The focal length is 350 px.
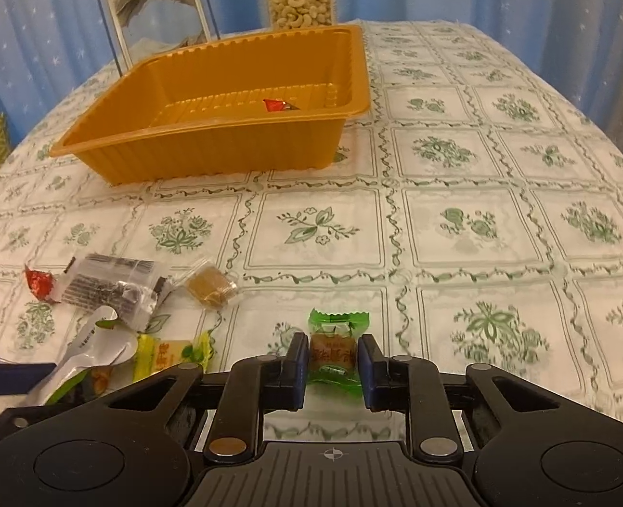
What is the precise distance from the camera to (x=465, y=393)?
8.0cm

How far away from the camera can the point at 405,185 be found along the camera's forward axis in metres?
0.25

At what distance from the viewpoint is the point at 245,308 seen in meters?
0.20

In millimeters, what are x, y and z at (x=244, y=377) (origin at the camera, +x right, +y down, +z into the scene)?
(-16, 30, 82)

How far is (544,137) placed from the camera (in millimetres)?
280

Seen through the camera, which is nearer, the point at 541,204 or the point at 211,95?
the point at 541,204

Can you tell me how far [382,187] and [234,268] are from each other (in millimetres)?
118

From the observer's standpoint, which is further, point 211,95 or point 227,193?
point 211,95

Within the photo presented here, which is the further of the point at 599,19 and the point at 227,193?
the point at 599,19

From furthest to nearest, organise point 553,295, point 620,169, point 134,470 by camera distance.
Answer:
point 620,169 → point 553,295 → point 134,470

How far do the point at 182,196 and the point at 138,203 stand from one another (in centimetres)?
4.2

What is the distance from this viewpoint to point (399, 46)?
0.47 meters

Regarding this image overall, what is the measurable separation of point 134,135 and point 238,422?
0.23 metres

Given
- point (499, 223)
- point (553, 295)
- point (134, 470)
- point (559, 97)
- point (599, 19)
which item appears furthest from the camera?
point (599, 19)

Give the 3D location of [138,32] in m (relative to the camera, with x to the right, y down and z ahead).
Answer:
(-0.269, -0.334, 0.425)

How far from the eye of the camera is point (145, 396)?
75mm

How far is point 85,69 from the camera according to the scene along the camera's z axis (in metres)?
0.76

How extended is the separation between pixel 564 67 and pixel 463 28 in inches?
12.98

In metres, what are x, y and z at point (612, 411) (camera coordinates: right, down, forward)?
(0.148, 0.080, 0.119)

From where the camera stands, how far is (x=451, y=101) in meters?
0.33

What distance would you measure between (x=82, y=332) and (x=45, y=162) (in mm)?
352

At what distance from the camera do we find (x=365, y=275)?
200mm

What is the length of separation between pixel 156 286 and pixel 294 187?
122mm
